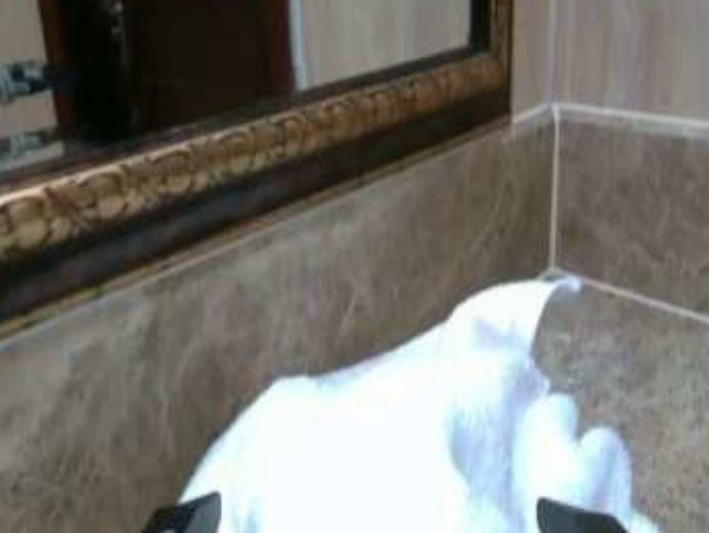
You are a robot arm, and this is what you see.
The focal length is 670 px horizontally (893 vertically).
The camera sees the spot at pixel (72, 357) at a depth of 35 cm.
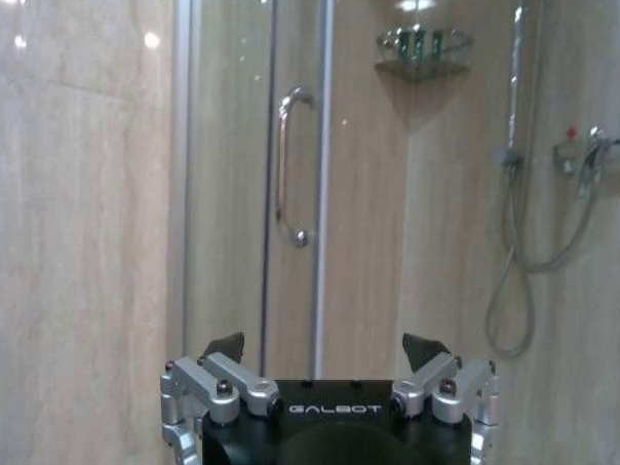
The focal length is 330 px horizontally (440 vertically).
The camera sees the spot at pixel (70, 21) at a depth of 61 cm.
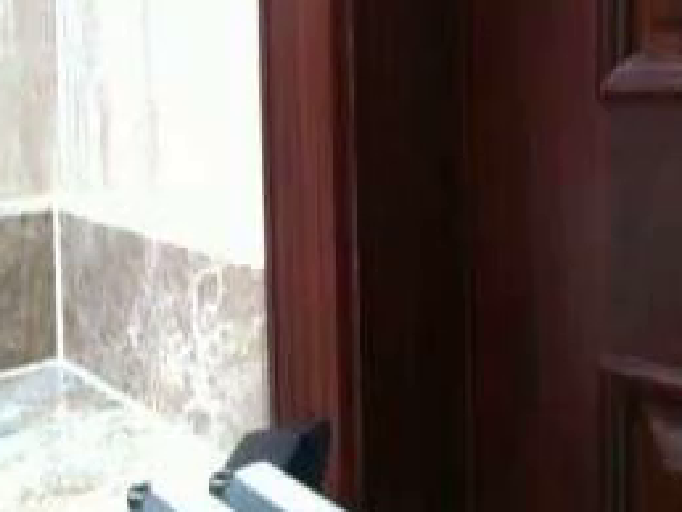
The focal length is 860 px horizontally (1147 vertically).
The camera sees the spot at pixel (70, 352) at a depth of 89 cm.
